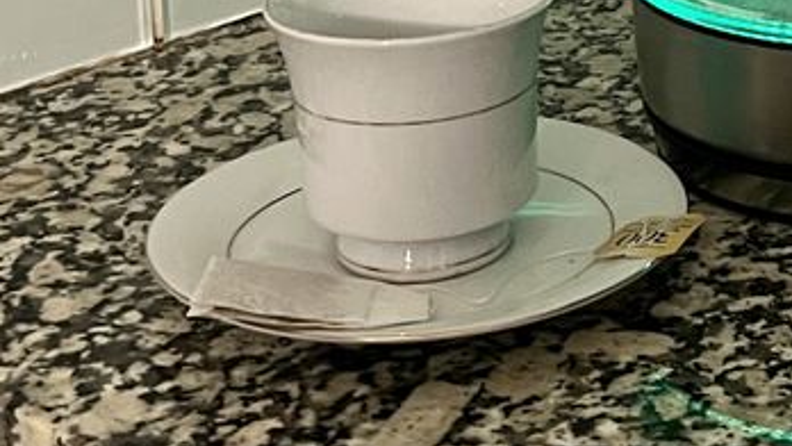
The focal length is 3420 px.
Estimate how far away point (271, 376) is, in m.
0.894
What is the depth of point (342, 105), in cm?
89.5
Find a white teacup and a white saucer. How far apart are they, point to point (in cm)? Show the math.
White teacup: pixel (415, 103), depth ≈ 89.3 cm
White saucer: pixel (465, 301), depth ≈ 90.0 cm
Offset across the image ≈ 5.4 cm
Depth offset = 90.0 - 89.3 = 0.7 cm
Distance = √(offset across the image² + depth offset²) = √(5.4² + 0.7²) = 5.4 cm
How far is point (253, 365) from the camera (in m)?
0.899
